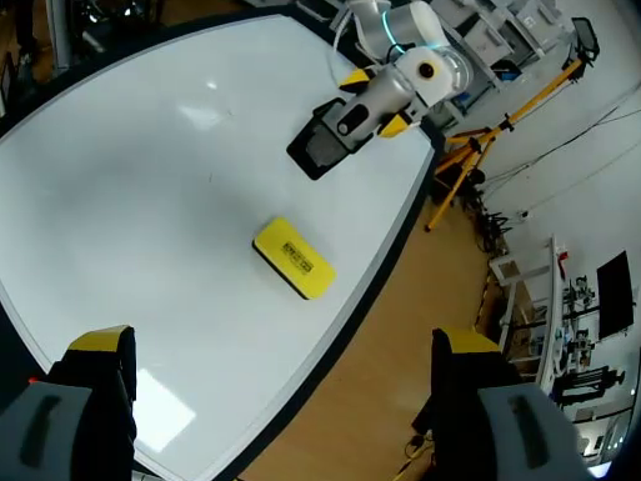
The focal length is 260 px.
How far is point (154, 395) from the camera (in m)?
0.224
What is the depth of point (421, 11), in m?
0.305
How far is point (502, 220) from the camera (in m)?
2.045
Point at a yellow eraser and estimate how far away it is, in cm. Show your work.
Pixel: (281, 244)
Edges: (264, 228), (325, 289)
Apparent size = sqrt((325 - 264)**2 + (289 - 228)**2) = 86 px
Actual size ~ 10.9 cm
Distance from the camera = focal length * actual size / apparent size = 260 * 10.9 / 86 = 33.0 cm
